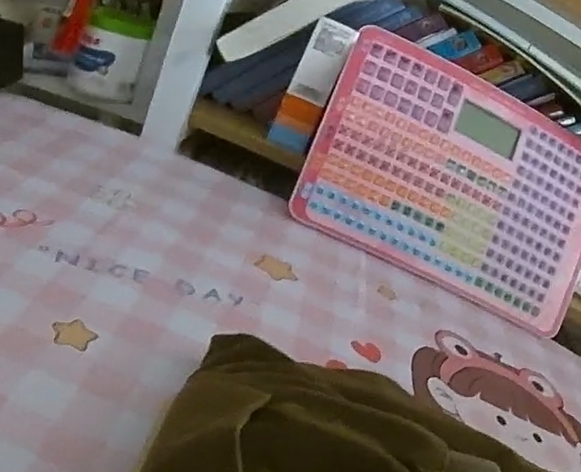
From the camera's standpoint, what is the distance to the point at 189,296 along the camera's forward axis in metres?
0.414

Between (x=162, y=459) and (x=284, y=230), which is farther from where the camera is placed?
(x=284, y=230)

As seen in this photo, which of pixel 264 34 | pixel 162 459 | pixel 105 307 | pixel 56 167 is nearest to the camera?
pixel 162 459

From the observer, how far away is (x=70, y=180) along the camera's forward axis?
501mm

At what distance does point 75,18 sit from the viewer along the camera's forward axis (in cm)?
63.4

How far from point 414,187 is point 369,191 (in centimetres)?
4.7

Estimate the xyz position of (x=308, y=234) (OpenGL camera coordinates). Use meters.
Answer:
(0.017, 0.001, -0.590)

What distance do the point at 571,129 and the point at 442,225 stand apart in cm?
20.1

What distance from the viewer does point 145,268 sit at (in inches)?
16.78

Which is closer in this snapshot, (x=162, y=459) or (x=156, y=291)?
(x=162, y=459)

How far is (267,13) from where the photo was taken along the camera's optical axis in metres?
0.582

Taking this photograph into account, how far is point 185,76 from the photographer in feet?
2.039

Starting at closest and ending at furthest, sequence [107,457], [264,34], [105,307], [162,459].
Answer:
1. [162,459]
2. [107,457]
3. [105,307]
4. [264,34]

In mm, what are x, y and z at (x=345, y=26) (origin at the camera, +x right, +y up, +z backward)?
(59, 212, -609)

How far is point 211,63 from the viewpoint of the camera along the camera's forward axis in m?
0.691

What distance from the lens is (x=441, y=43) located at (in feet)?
2.145

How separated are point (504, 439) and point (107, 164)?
0.408 metres

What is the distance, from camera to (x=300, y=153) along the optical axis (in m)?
0.656

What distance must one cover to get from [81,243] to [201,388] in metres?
0.192

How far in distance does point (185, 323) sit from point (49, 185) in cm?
18.6

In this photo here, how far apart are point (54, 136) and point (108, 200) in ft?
0.434

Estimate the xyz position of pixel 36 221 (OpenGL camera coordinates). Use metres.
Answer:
(-0.179, 0.016, -0.425)

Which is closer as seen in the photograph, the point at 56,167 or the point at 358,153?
the point at 56,167
